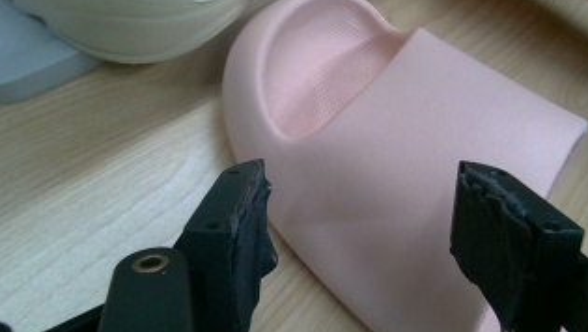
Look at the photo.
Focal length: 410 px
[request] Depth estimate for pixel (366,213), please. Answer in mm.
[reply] 137
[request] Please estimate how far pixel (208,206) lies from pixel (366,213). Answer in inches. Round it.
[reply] 3
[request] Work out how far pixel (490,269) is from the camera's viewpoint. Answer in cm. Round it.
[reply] 8
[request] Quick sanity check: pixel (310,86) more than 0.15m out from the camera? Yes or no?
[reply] Yes.
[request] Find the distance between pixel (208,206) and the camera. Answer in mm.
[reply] 83
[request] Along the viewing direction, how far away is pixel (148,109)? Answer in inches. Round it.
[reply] 7
